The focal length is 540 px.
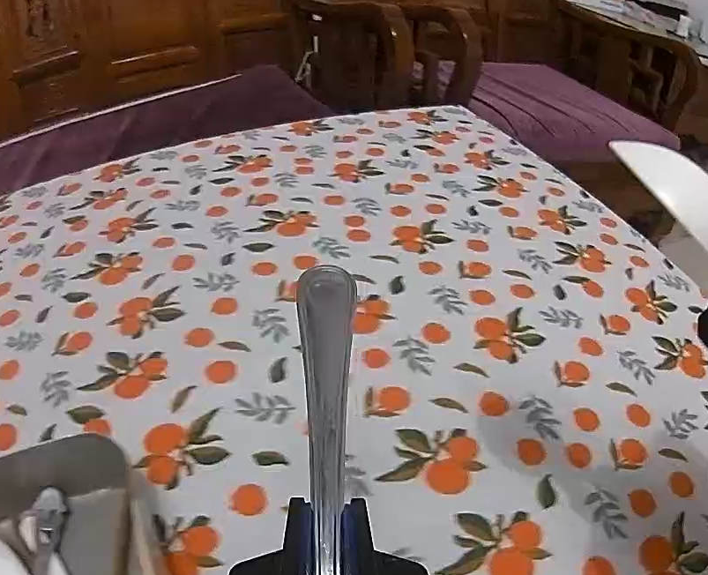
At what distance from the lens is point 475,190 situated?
57.6 centimetres

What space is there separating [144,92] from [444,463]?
44.65 inches

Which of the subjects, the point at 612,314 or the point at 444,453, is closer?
the point at 444,453

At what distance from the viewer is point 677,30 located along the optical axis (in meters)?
1.402

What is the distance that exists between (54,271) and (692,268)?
1.570m

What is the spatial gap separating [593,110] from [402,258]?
0.906 meters

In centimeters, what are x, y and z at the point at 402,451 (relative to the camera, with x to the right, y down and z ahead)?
(3.0, 9.8, 31.6)

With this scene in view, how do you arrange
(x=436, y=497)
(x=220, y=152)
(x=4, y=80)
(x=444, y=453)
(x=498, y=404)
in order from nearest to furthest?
(x=436, y=497)
(x=444, y=453)
(x=498, y=404)
(x=220, y=152)
(x=4, y=80)

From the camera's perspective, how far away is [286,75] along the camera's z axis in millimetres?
1187

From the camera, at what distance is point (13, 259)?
18.28 inches

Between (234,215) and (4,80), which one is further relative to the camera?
(4,80)

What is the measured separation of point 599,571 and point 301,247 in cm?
34.7

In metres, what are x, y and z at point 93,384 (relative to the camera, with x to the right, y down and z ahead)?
(-0.184, 0.063, 0.346)

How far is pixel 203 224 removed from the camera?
1.651 ft

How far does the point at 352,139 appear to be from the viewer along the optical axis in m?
0.662

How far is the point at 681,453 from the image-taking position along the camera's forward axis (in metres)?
0.319

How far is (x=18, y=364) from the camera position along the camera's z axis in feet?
1.171

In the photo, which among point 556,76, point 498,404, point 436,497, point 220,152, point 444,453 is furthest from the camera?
point 556,76

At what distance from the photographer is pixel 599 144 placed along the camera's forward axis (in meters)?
0.992

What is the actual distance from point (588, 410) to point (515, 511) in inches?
4.06

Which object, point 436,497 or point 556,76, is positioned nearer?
point 436,497

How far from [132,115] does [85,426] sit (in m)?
0.899

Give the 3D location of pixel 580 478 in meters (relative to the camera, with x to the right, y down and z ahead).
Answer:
(0.144, 0.114, 0.303)
